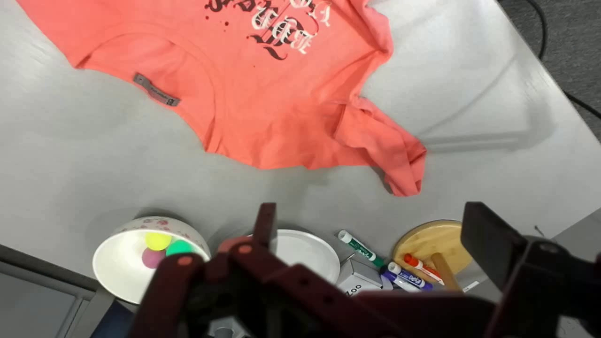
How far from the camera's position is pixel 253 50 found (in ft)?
1.413

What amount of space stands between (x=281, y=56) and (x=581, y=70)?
4.620ft

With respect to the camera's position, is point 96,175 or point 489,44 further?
point 96,175

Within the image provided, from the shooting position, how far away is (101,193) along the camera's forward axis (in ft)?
1.743

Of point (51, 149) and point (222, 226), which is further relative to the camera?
point (222, 226)

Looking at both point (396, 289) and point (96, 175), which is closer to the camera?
point (96, 175)

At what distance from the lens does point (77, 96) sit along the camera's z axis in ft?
1.475

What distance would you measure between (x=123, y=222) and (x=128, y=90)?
9.11 inches

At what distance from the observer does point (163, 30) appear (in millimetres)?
410

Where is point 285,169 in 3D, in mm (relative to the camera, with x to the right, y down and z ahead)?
(-25, 0, 532)

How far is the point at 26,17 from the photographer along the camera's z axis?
0.396m

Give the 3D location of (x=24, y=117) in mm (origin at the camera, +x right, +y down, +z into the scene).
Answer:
(-369, -70, 459)

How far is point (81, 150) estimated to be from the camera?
49.1 centimetres

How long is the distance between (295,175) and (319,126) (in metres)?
0.098

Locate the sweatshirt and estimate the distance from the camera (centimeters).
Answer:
[276, 112], 46.8 centimeters

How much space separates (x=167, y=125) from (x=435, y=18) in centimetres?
38.0

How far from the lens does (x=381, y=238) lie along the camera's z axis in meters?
0.632

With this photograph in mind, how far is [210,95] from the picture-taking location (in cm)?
45.7
